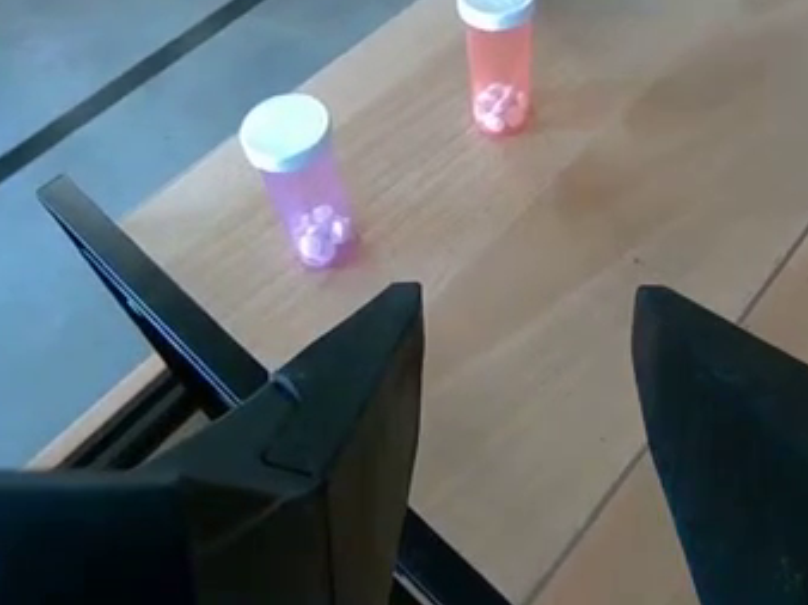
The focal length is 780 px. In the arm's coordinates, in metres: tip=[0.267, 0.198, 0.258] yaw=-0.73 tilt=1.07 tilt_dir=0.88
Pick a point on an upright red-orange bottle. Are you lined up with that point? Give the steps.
Upright red-orange bottle: pixel (498, 53)
Going straight down, the gripper lands at: (547, 570)
Gap right in the picture ~ -0.005 m
Gap up in the picture ~ 0.158 m
Picture right, in the arm's axes = (cos(yaw), sin(yaw)) = (cos(-0.73), sin(-0.73)) = (0.745, -0.667)
Picture up, in the arm's axes = (-sin(yaw), cos(yaw)) = (0.667, 0.745)
Move = gap right * picture right + gap up * picture up = -0.005 * (0.745, -0.667) + 0.158 * (0.667, 0.745) = (0.102, 0.121) m
Target = tip + move = (0.267, 0.198) + (0.102, 0.121) = (0.369, 0.319) m
Distance to move = sqrt(0.102**2 + 0.121**2) = 0.158 m
Lined up (within 0.02 m)? 0.158 >= 0.02, so no
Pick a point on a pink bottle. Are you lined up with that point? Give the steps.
Pink bottle: pixel (300, 180)
Going straight down, the gripper lands at: (547, 570)
Gap right in the picture ~ -0.066 m
Gap up in the picture ~ 0.096 m
Picture right, in the arm's axes = (cos(yaw), sin(yaw)) = (cos(-0.73), sin(-0.73)) = (0.745, -0.667)
Picture up, in the arm's axes = (-sin(yaw), cos(yaw)) = (0.667, 0.745)
Move = gap right * picture right + gap up * picture up = -0.066 * (0.745, -0.667) + 0.096 * (0.667, 0.745) = (0.015, 0.116) m
Target = tip + move = (0.267, 0.198) + (0.015, 0.116) = (0.282, 0.314) m
Distance to move = sqrt(0.015**2 + 0.116**2) = 0.117 m
Lined up (within 0.02 m)? 0.117 >= 0.02, so no
